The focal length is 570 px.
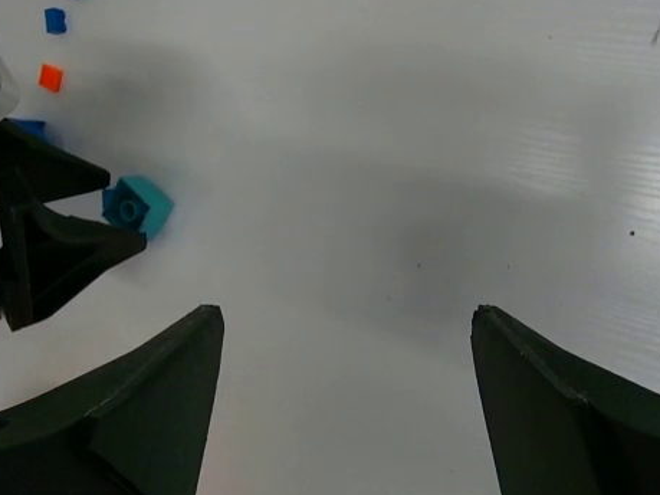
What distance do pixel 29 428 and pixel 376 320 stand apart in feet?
0.847

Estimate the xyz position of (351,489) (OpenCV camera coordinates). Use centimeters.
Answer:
(1.3, 14.7, 34.7)

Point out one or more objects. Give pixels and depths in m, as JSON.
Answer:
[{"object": "teal lego", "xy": [140, 203], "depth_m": 0.360}]

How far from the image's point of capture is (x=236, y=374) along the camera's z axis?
0.371m

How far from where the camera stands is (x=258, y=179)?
1.123 feet

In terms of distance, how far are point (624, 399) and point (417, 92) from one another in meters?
0.236

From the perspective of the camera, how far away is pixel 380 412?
0.330 meters

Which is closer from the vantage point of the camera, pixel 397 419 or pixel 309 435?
pixel 397 419

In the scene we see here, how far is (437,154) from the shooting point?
0.293 m

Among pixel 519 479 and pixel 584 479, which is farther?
pixel 519 479

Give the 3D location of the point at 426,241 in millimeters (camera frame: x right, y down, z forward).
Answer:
(52, -4, 303)

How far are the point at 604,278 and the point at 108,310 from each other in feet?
1.067

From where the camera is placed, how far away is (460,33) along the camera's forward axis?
27.9 cm

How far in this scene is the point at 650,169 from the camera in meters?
0.252

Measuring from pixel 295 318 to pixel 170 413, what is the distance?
9.39 inches

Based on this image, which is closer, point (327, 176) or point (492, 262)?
point (492, 262)

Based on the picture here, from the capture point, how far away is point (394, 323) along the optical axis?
318 mm

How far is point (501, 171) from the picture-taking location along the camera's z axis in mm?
281
